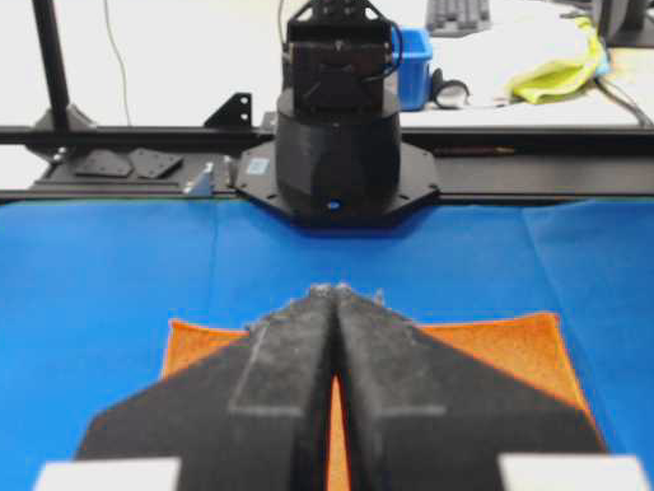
1. From the camera, how far is the spot at pixel (568,45) (inches)? Tell me briefly.
It's 42.7 inches away.
2. How far is the spot at pixel (355,65) to the spot at pixel (117,283) (inches)? Tell me briefly.
Around 9.5 inches.
3. Tell me the distance from the viewpoint to the spot at pixel (355,65). In inches, please. Tell me briefly.
The spot at pixel (355,65) sits about 24.7 inches away.
4. Give me the range from the camera to the spot at pixel (140,456). In inches, please. Tell me briefly.
Maybe 3.4 inches.
